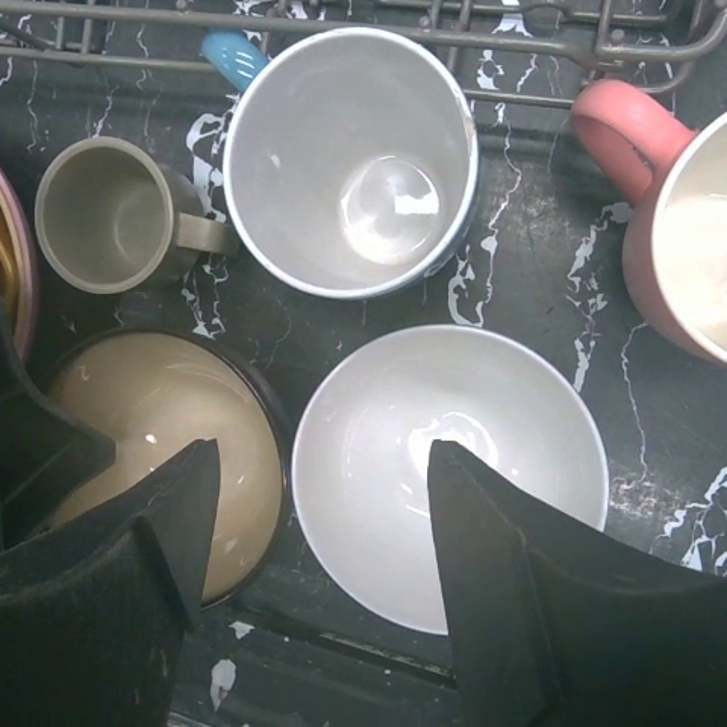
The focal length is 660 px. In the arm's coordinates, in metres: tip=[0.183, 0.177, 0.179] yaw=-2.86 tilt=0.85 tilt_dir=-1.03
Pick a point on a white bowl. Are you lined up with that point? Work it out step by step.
White bowl: at (477, 411)
Spot straight below the gripper: (384, 398)
Offset right in the image ≈ 0.035 m
Offset up in the image ≈ -0.005 m
Image right, in the arm's axes = (cos(yaw), sin(yaw)) = (cos(-2.86), sin(-2.86)) = (-0.961, -0.278)
Image up, in the arm's axes = (-sin(yaw), cos(yaw)) = (0.278, -0.961)
Move = offset right × image right + offset up × image up = 0.035 × (-0.961, -0.278) + (-0.005) × (0.278, -0.961) = (-0.035, -0.005) m
New position = tip + move = (0.183, 0.177) + (-0.035, -0.005) = (0.148, 0.172) m
Distance to move = √((-0.035)² + (-0.005)²) = 0.035 m
Lined up (within 0.02 m)? 0.035 ≥ 0.02, so no
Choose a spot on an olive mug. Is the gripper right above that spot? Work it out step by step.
Olive mug: at (111, 212)
Spot straight below the gripper: (384, 398)
Offset right in the image ≈ -0.141 m
Offset up in the image ≈ 0.084 m
Image right, in the arm's axes = (cos(yaw), sin(yaw)) = (cos(-2.86), sin(-2.86)) = (-0.961, -0.278)
Image up, in the arm's axes = (-sin(yaw), cos(yaw)) = (0.278, -0.961)
Move = offset right × image right + offset up × image up = -0.141 × (-0.961, -0.278) + 0.084 × (0.278, -0.961) = (0.159, -0.042) m
New position = tip + move = (0.183, 0.177) + (0.159, -0.042) = (0.342, 0.135) m
Distance to move = √(0.159² + (-0.042)²) = 0.164 m
Lined up (within 0.02 m)? 0.164 ≥ 0.02, so no
